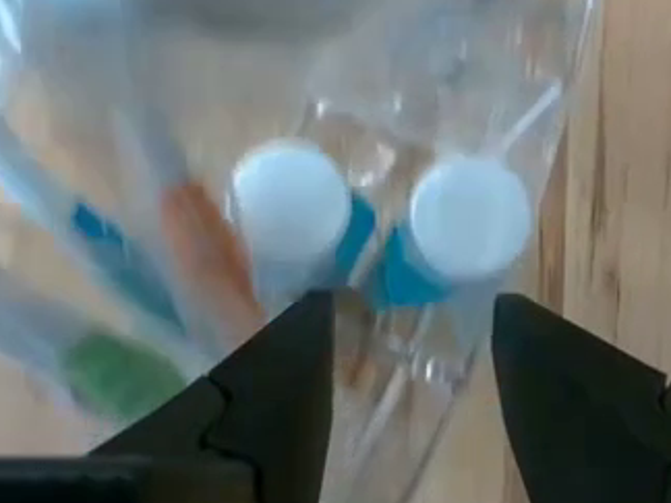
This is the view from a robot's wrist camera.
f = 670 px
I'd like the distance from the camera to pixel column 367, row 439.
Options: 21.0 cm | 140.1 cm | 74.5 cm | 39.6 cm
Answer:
21.0 cm
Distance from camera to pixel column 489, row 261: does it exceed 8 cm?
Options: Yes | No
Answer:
Yes
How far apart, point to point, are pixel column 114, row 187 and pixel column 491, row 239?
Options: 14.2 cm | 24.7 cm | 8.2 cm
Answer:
14.2 cm
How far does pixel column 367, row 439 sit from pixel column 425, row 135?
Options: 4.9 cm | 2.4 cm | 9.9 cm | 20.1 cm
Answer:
9.9 cm
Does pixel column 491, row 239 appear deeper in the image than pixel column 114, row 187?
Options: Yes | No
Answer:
No
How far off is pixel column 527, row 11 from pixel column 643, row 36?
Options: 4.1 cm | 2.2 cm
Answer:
4.1 cm
